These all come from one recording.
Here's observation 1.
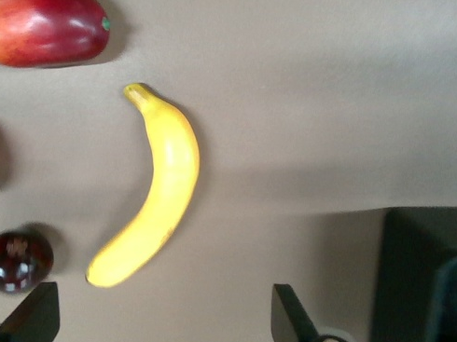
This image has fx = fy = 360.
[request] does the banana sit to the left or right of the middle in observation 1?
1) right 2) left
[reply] 2
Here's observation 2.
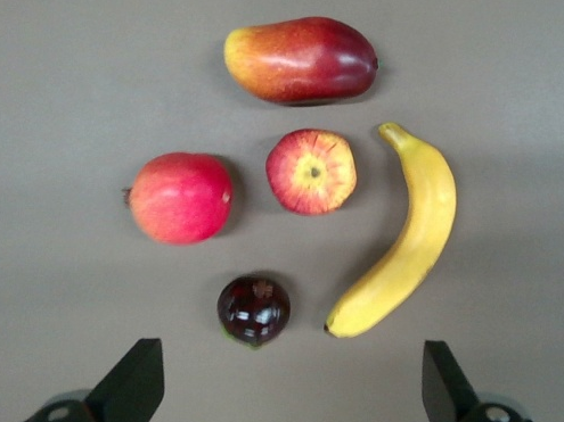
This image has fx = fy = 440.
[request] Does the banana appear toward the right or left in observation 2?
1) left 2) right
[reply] 2
